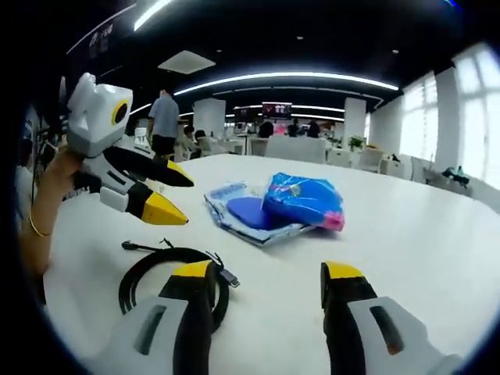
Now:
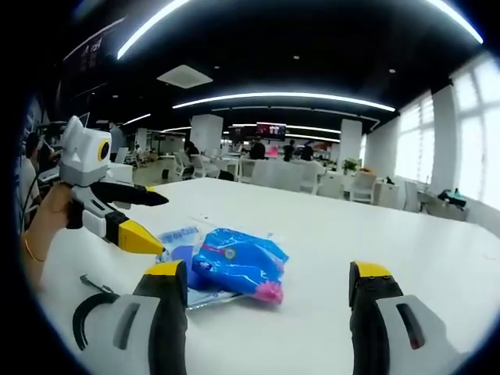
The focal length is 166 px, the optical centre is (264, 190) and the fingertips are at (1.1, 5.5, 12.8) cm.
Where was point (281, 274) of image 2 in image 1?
[341, 203]
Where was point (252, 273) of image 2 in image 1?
[317, 205]
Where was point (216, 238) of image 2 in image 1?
[280, 180]
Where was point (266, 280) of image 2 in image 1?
[329, 210]
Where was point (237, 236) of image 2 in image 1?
[297, 178]
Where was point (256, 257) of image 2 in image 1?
[319, 191]
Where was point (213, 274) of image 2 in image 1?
[286, 207]
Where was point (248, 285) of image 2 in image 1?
[317, 214]
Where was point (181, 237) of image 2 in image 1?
[231, 193]
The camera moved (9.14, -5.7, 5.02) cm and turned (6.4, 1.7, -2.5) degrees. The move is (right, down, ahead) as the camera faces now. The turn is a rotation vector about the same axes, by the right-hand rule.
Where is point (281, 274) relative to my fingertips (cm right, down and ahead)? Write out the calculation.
In image 1: (341, 203)
Lens distortion: too large to triangulate
Estimated depth ≈ 19.6 cm
Right of the camera ≈ 2.1 cm
Down from the camera ≈ 10.9 cm
From the fingertips = (right, down, depth) - fingertips = (2.1, 10.9, 19.6) - (1.1, 5.5, 12.8) = (1.0, 5.4, 6.8) cm
Between the fingers? no
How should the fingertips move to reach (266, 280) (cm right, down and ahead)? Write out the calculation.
In image 1: (329, 210)
Lens distortion: too large to triangulate
Estimated depth ≈ 19.4 cm
Right of the camera ≈ 0.1 cm
Down from the camera ≈ 11.7 cm
From the fingertips = (right, down, depth) - fingertips = (0.1, 11.7, 19.4) - (1.1, 5.5, 12.8) = (-1.0, 6.2, 6.6) cm
Between the fingers? no
